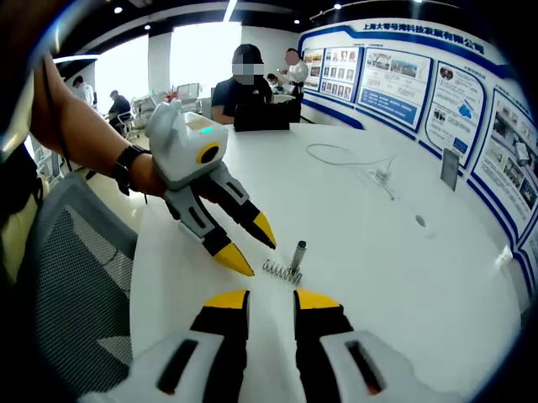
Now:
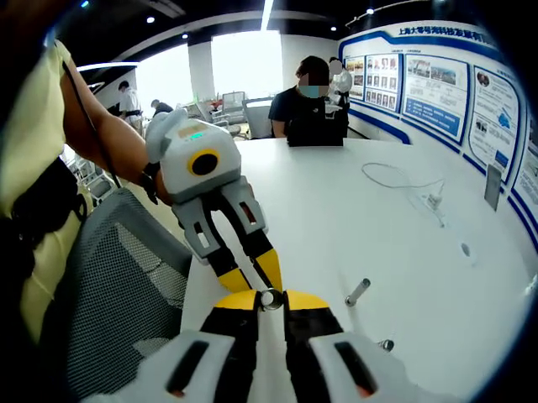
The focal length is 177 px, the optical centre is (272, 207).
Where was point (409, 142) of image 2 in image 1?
[363, 129]
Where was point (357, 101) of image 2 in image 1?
[312, 91]
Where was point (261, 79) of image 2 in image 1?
[217, 70]
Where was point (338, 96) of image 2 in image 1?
[292, 87]
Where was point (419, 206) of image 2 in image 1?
[367, 181]
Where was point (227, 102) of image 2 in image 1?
[181, 94]
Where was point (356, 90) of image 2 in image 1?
[312, 81]
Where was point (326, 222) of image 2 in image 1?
[266, 197]
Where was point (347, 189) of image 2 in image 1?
[290, 166]
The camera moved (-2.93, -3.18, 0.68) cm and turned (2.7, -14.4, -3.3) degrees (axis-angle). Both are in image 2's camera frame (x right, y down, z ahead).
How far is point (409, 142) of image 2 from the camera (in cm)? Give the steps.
Match in image 1: (363, 129)
Lens distortion: too large to triangulate
Estimated depth ≈ 194.5 cm
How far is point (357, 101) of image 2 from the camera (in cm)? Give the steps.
Match in image 1: (312, 91)
Lens distortion: too large to triangulate
Estimated depth ≈ 308.6 cm
